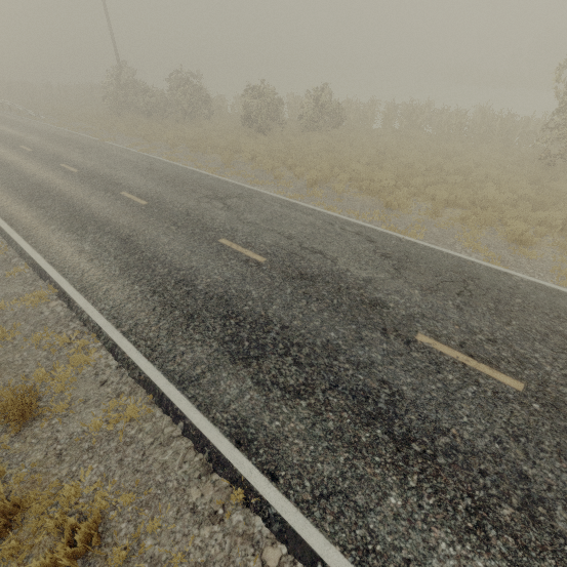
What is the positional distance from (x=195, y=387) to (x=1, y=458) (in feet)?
9.04

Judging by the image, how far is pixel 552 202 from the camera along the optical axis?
10.5 metres

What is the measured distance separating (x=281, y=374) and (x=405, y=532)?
2665 millimetres

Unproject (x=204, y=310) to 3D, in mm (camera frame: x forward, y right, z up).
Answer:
(6976, -1637, -554)

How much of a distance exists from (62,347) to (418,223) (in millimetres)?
9972

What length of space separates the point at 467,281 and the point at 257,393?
213 inches

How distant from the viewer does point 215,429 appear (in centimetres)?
491

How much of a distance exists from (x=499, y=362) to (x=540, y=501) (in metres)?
2.15

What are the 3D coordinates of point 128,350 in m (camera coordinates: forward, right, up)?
(6.28, -2.87, -1.24)

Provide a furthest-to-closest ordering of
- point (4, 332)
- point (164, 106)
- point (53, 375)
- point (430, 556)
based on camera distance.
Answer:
point (164, 106) → point (4, 332) → point (53, 375) → point (430, 556)

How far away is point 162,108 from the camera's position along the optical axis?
25210mm

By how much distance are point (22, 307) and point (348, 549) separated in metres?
8.15

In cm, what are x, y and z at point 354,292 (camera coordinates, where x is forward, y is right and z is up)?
(714, 157, -20)

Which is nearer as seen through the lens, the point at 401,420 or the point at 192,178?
the point at 401,420

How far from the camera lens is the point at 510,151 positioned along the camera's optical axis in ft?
51.3

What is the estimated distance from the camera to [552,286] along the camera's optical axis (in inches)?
283

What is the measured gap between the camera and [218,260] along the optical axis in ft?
27.7

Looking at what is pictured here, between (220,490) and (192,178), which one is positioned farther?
(192,178)

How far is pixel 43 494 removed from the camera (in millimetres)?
4493

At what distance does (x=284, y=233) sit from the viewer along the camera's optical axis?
9.54 metres

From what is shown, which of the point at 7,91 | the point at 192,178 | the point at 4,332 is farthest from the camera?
the point at 7,91

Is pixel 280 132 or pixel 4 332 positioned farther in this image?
pixel 280 132
